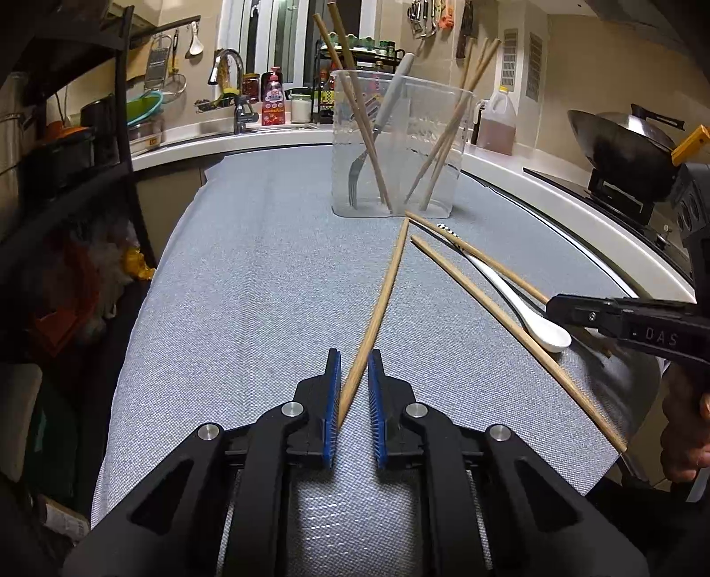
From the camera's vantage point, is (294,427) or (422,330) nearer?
(294,427)

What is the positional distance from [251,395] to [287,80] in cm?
144.6

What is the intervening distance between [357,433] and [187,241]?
234 millimetres

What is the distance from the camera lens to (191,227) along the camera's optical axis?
255 millimetres

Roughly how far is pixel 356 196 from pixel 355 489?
25.8cm

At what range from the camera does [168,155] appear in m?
0.555

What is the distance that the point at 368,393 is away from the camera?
0.118 m

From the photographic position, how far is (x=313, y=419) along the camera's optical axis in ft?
0.251

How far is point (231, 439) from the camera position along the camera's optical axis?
6.4 cm

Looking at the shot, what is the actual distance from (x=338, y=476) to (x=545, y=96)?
1254 millimetres

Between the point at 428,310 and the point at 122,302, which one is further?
the point at 122,302

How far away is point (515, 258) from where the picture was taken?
23.8 cm

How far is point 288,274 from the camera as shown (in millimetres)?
191

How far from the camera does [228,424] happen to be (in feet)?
0.323

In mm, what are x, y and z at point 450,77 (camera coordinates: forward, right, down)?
(723, 345, -764)

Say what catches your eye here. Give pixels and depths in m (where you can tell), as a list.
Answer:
- grey mat (266, 275): 0.189 m
- grey-handled fork (392, 95): 0.211 m
- wok (621, 138)

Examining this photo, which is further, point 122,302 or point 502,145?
point 502,145

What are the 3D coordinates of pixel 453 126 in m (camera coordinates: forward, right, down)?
(0.242, 0.106, -0.174)
